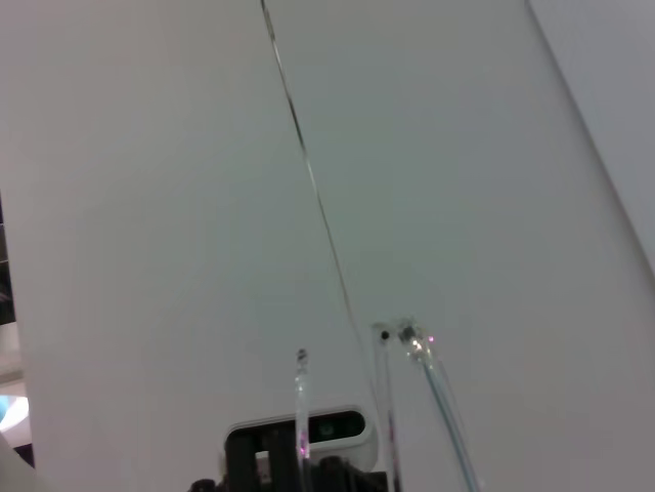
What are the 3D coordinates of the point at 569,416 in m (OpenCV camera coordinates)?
(0.275, 0.198, 0.731)

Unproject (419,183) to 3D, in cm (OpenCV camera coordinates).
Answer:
(10.9, -8.1, 79.5)

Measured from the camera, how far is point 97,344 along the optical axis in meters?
0.75

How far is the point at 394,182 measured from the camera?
0.80m

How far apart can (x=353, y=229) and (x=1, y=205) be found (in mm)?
443

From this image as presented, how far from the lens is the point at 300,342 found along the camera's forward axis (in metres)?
0.75

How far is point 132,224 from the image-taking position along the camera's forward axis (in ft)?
2.56

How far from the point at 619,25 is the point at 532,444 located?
0.48 meters

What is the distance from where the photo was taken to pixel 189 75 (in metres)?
0.82

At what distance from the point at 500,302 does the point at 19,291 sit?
58.7 centimetres

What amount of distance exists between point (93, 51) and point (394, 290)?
0.51 m

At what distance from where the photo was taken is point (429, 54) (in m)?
0.83

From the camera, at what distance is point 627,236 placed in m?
0.78

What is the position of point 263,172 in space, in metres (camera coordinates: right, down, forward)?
(-0.091, -0.096, 0.798)

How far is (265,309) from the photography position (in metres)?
0.76

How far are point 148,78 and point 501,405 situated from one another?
0.61m

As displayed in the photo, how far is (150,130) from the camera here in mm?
807

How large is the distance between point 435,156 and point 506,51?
17.2 centimetres
